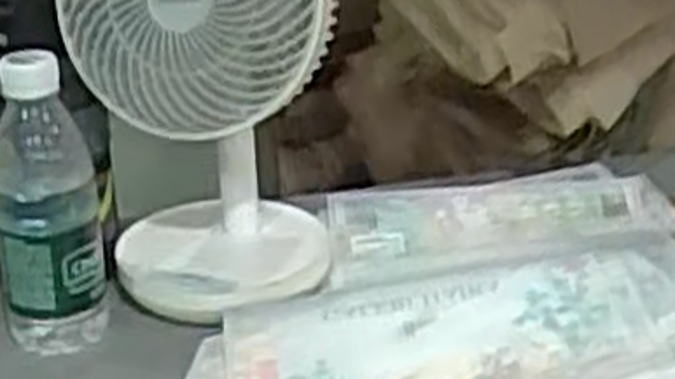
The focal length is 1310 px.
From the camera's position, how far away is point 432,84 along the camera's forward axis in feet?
3.454

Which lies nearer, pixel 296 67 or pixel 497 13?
pixel 296 67

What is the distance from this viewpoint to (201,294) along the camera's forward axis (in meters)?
0.774

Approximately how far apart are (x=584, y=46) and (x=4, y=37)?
0.384 meters

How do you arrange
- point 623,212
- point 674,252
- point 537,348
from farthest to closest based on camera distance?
1. point 623,212
2. point 674,252
3. point 537,348

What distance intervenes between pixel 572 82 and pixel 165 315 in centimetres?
31.4

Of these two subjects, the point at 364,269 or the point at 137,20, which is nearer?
the point at 137,20

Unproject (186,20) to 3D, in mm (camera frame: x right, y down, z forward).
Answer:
(-85, -95, 725)

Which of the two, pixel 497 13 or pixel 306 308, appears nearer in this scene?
pixel 306 308

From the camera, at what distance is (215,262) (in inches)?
31.47

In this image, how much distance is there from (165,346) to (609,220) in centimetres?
31.0

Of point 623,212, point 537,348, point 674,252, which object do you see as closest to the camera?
point 537,348

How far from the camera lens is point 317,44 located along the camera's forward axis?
733 mm

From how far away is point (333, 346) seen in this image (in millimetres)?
695

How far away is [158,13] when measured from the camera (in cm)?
69.4

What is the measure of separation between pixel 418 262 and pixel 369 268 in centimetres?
3.0

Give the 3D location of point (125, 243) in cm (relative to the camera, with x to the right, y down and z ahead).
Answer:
(-13.5, 3.5, 82.7)

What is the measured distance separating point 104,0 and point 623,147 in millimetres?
462

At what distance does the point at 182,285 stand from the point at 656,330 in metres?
0.277

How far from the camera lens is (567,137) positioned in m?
0.935

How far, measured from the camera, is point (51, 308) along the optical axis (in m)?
0.748

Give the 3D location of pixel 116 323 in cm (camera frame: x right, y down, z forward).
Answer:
(-13.2, 8.0, 77.8)

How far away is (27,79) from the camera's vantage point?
27.31 inches
